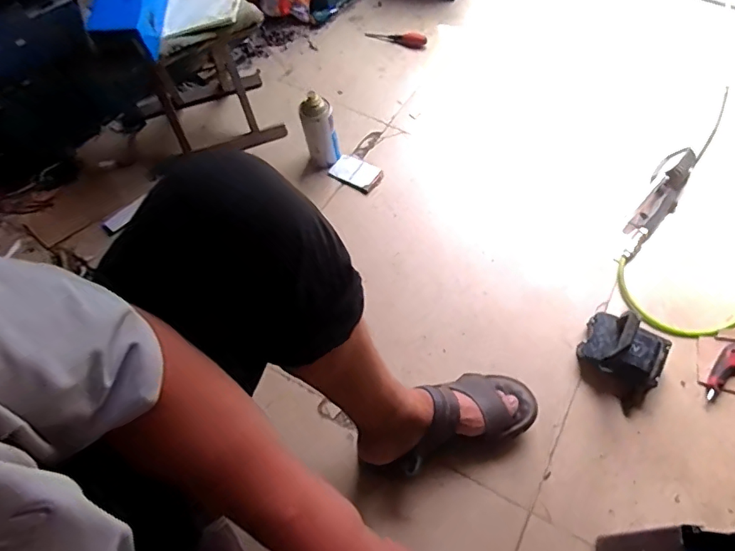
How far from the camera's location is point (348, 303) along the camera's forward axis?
53.4 cm

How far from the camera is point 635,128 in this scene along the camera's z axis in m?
1.14

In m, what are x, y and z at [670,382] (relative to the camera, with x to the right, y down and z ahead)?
(0.536, 0.191, 0.823)

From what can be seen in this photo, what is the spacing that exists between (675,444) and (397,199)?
2.275 feet

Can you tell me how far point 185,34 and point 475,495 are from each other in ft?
2.97

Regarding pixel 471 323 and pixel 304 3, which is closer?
pixel 471 323

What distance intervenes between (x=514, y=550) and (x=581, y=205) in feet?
2.22

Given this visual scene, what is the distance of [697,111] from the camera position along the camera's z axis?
112.8cm

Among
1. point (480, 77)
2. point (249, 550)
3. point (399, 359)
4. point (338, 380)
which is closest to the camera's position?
point (338, 380)

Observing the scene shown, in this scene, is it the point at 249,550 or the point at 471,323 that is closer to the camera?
the point at 249,550

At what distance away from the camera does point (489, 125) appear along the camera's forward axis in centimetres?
118.4

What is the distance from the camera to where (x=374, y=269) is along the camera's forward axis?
98.2cm

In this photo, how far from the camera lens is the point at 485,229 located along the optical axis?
101.2 cm

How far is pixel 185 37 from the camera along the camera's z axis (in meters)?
0.90

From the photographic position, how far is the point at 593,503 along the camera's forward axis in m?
0.76

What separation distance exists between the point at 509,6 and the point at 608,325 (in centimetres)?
108.6

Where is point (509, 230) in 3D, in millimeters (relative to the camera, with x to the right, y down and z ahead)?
(299, -94, 1010)

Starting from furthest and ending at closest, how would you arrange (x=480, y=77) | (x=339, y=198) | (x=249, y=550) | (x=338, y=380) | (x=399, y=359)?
(x=480, y=77) → (x=339, y=198) → (x=399, y=359) → (x=249, y=550) → (x=338, y=380)

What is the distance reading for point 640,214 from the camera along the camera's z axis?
3.185 feet

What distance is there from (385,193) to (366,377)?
21.51 inches

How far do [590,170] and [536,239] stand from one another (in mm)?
252

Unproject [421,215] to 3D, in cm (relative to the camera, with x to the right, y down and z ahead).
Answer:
(11.8, -12.8, 104.2)

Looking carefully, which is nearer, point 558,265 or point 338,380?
point 338,380
